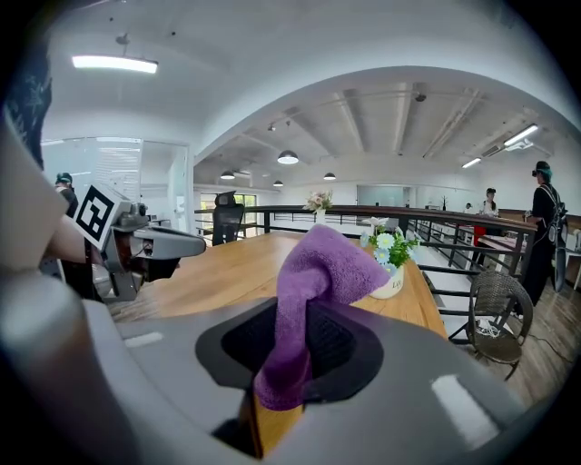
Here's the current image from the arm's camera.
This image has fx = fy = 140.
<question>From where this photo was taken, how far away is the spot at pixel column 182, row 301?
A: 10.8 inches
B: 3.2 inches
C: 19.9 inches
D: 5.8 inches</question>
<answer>A: 10.8 inches</answer>
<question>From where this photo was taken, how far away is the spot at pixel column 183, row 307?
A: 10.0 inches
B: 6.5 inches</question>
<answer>A: 10.0 inches</answer>
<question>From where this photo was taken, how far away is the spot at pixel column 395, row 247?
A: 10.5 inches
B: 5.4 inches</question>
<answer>A: 10.5 inches</answer>
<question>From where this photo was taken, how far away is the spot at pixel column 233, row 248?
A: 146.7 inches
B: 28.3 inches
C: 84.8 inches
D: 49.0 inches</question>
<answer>B: 28.3 inches</answer>
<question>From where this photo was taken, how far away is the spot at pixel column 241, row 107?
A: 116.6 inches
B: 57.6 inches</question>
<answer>B: 57.6 inches</answer>
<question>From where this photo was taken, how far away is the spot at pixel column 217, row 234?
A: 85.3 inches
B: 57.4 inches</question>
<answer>B: 57.4 inches</answer>
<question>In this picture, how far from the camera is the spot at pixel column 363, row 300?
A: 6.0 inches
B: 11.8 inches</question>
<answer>B: 11.8 inches</answer>
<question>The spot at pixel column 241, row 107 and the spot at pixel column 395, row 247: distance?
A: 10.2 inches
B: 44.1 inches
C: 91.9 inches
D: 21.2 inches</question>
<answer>C: 91.9 inches</answer>
